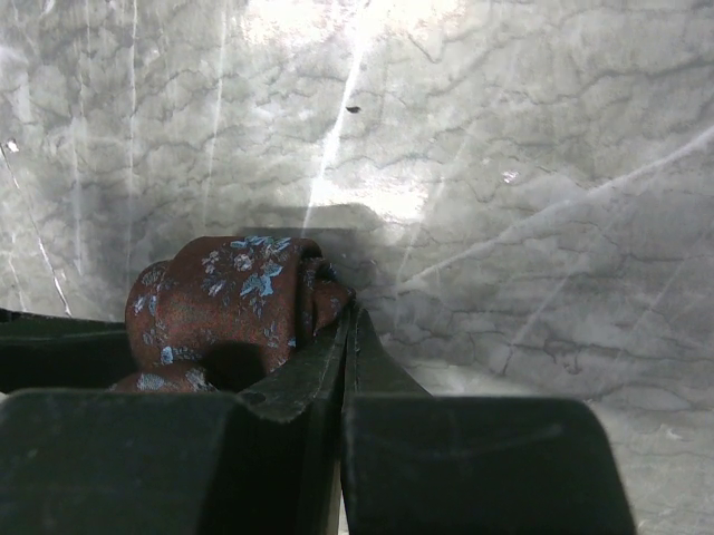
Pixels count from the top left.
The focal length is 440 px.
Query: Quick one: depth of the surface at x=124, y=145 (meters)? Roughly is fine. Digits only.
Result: 0.16
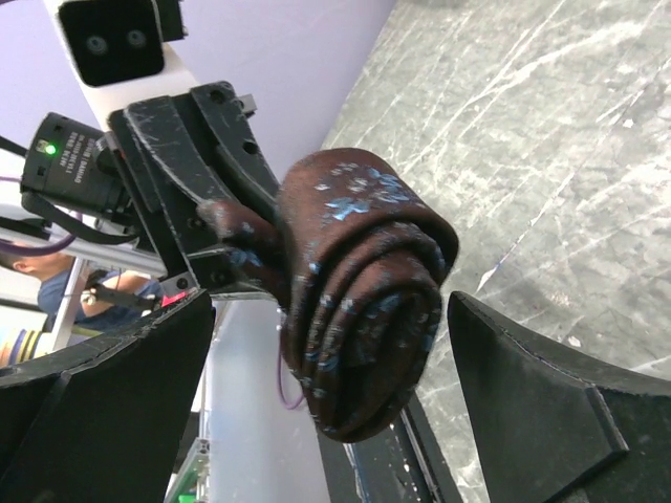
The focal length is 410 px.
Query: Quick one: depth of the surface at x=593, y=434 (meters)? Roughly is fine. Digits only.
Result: 0.06
